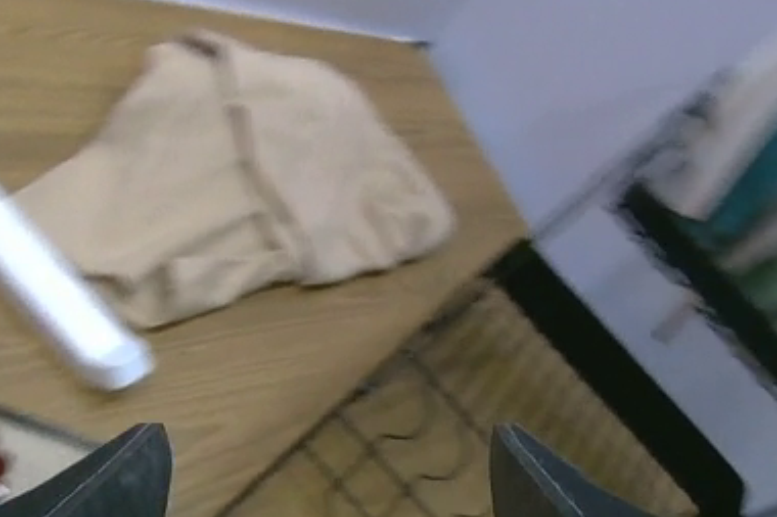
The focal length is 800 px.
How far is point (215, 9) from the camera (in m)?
0.703
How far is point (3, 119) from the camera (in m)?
0.506
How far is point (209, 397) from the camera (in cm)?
48.6
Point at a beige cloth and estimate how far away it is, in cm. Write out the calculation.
Location: (244, 170)
Edges: (131, 88), (320, 283)
Size in the image = √((320 − 131)² + (283 − 88)²) = 272 px
Actual size ≈ 18.4 cm
Depth = focal length × actual size ÷ size in the image = 800 × 18.4 ÷ 272 = 54.1 cm
